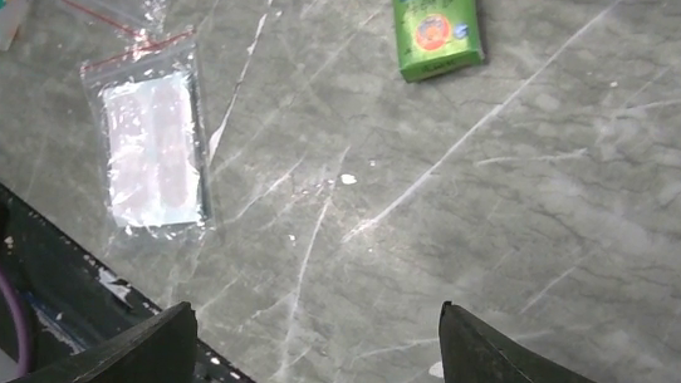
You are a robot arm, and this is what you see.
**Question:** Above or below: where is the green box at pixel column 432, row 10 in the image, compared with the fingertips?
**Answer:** above

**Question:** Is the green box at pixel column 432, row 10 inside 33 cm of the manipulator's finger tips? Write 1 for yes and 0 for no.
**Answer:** 1

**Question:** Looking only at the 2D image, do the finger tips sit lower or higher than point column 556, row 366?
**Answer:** higher

